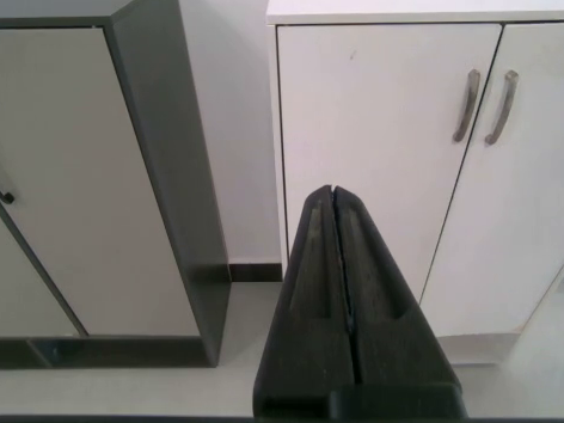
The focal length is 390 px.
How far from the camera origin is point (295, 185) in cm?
53.5

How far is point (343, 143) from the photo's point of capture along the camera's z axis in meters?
0.490

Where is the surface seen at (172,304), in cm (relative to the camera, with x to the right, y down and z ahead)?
(-20.0, 17.1, 72.0)

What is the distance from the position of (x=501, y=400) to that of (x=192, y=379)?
664 millimetres

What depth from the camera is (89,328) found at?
2.534 feet

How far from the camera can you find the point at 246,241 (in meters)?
0.973

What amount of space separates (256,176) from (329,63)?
44.3cm

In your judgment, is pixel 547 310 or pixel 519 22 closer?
pixel 519 22

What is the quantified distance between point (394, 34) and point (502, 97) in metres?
0.151

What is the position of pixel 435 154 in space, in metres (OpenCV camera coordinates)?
(0.199, -0.073, 0.493)

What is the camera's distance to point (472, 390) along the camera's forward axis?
80.6 centimetres

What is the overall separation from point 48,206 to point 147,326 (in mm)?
310

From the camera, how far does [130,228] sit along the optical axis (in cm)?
60.1

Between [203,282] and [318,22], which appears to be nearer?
[318,22]

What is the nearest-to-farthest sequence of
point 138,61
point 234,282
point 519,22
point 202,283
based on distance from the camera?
point 519,22 < point 138,61 < point 202,283 < point 234,282

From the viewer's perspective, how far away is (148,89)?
20.28 inches

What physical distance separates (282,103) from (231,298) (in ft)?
2.189

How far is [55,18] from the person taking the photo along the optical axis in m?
0.416

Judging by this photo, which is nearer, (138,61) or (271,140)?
(138,61)

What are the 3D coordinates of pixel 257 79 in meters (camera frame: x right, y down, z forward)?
(-0.044, -0.241, 0.717)

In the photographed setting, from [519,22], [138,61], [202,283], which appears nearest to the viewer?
[519,22]

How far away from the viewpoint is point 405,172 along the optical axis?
20.18 inches

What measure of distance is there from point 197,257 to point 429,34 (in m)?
0.536
